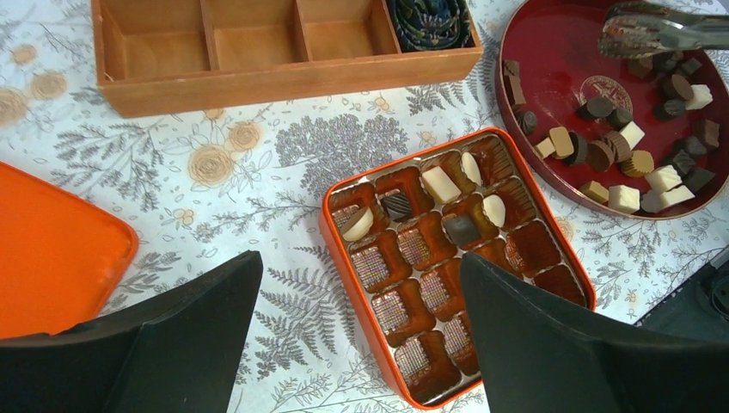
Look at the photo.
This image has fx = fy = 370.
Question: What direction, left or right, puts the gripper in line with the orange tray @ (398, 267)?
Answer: Right, as far as I can tell.

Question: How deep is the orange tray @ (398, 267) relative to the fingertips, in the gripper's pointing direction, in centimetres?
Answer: The orange tray @ (398, 267): 9.1 cm.

